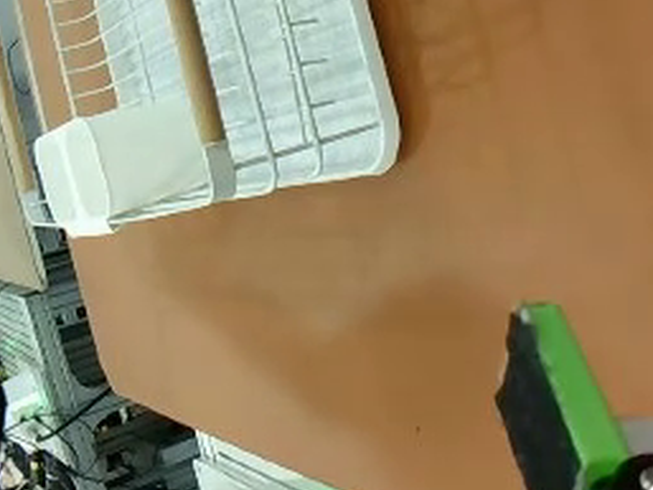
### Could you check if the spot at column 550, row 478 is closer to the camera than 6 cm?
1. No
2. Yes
1

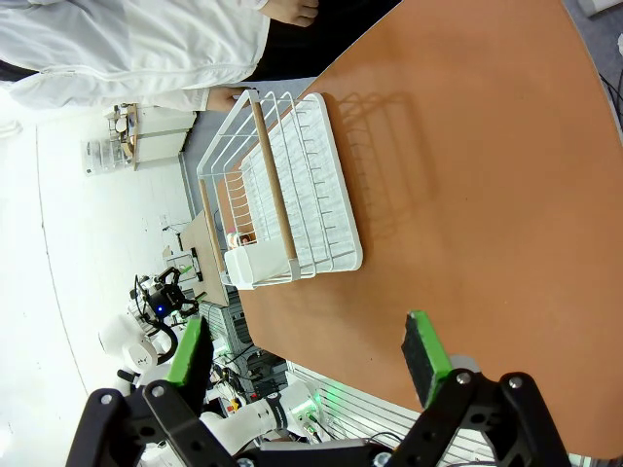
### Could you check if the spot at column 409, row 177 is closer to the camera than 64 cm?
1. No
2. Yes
2

